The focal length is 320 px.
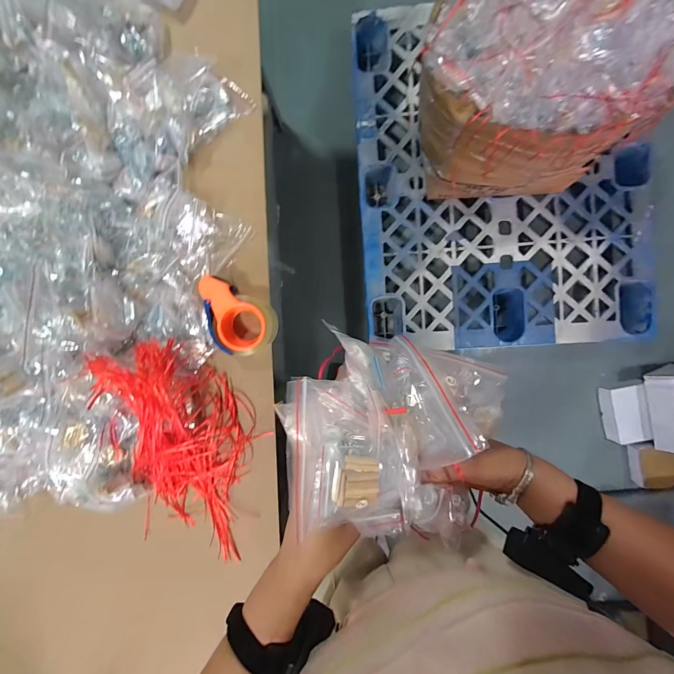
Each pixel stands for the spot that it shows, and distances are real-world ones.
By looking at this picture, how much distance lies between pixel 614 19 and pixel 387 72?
65.3 cm

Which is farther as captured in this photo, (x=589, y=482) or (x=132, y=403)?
(x=589, y=482)

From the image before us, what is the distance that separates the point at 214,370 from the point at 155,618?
1.772ft

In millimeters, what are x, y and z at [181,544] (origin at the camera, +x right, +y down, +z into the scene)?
(-341, 456, 712)

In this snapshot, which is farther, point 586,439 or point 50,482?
point 586,439

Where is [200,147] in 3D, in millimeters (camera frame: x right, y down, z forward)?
(-247, -342, 585)

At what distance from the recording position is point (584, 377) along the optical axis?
121.3 cm

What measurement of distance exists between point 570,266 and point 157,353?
1261mm

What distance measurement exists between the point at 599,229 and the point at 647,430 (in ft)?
2.439

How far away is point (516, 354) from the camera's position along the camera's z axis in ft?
4.156

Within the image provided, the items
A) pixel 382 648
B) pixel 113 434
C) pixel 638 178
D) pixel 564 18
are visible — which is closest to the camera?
pixel 382 648

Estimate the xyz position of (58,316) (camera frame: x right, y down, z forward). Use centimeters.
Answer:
(-43.0, -3.1, 50.1)

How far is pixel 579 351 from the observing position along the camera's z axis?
1.168m

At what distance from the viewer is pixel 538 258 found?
1.127m

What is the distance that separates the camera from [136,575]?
66.6 cm

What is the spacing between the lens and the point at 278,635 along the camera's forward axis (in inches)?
11.55

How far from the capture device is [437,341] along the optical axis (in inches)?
44.91

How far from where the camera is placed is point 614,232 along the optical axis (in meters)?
1.102

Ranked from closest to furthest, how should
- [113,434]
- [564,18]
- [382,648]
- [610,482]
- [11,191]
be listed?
[382,648]
[11,191]
[113,434]
[564,18]
[610,482]

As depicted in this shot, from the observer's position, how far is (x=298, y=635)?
1.089ft

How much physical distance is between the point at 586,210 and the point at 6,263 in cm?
149.2

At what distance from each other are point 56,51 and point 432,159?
0.870m

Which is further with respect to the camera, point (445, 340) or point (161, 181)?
point (445, 340)
